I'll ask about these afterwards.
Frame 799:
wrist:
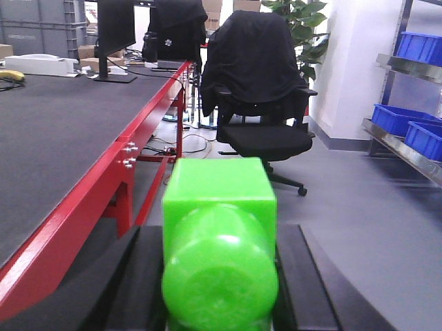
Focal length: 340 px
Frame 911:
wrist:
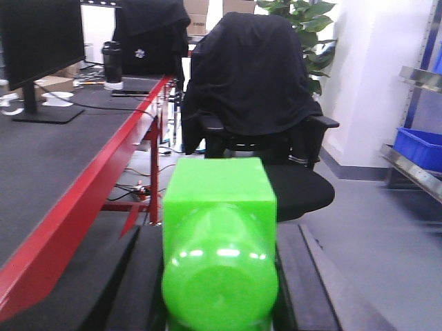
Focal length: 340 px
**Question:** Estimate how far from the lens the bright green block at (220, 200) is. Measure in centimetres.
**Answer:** approximately 9.0 cm

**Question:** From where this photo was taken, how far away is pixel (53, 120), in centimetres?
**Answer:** approximately 111.0 cm

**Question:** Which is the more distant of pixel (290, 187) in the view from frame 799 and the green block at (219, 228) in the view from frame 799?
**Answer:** pixel (290, 187) in the view from frame 799

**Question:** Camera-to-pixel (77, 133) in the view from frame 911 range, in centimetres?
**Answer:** approximately 103.8 cm

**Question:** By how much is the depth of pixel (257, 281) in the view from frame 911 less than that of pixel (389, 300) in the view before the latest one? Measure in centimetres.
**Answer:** 141.7 cm

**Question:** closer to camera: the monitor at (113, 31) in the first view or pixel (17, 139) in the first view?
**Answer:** pixel (17, 139) in the first view

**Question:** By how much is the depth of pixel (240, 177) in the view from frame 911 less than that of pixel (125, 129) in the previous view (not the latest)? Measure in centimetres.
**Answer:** 95.1 cm

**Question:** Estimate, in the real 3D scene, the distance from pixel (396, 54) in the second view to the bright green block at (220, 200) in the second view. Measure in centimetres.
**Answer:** approximately 247.7 cm

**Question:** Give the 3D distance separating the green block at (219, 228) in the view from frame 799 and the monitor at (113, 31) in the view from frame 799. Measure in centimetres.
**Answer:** approximately 168.4 cm

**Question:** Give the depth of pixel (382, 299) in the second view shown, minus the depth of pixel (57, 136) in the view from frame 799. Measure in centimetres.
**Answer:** 53.6 cm

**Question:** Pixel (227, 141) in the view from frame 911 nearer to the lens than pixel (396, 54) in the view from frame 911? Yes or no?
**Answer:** yes

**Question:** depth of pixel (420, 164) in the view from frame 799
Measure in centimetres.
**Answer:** approximately 216.0 cm

